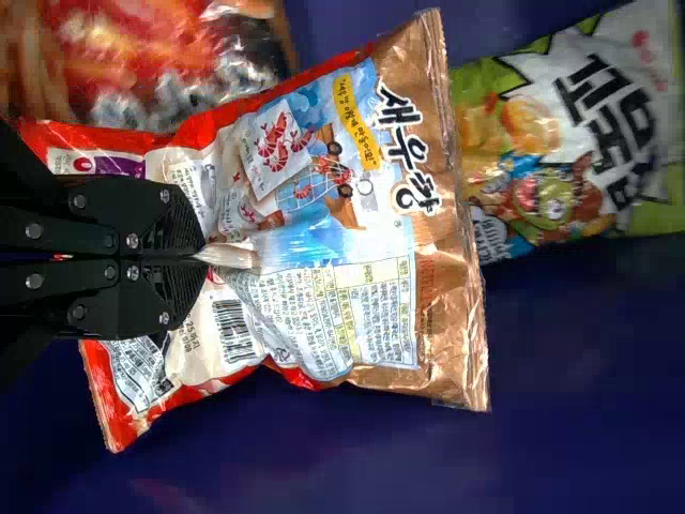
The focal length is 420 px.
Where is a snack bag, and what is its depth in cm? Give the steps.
Position in the image: (569, 120)
Endpoints: (557, 34), (592, 234)
Size in the image = √((592 − 557)² + (234 − 34)²) = 203 px
Real size ≈ 13.7 cm
Depth = focal length × real size / size in the image = 420 × 13.7 / 203 = 28.3 cm
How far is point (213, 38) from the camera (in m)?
0.25
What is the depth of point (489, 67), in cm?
28.1
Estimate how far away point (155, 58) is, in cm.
24.6
